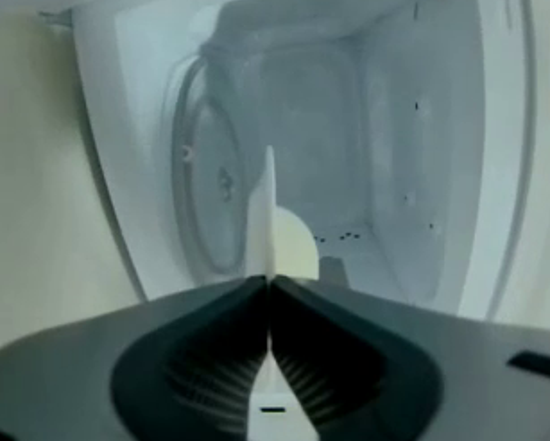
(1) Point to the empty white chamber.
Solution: 344,135
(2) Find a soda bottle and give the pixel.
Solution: The camera can't see the soda bottle from here.
